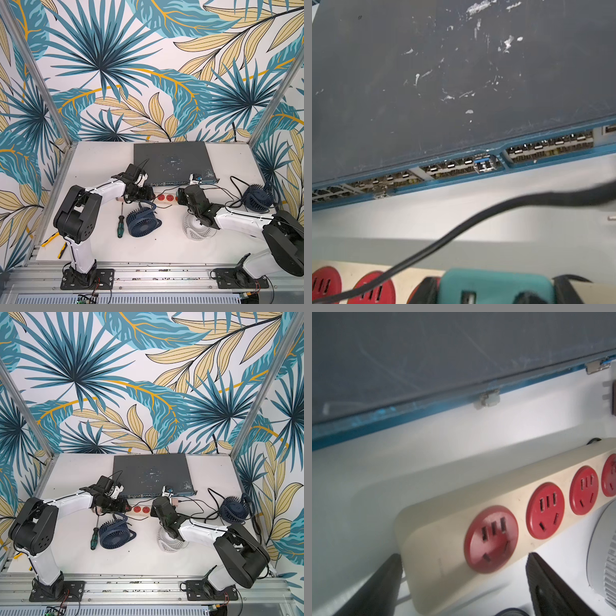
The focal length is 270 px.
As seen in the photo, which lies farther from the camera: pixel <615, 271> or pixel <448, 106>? pixel <448, 106>
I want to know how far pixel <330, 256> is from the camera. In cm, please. 25.1
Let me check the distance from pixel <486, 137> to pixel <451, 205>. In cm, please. 6.8
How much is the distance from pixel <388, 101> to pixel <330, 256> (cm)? 13.5
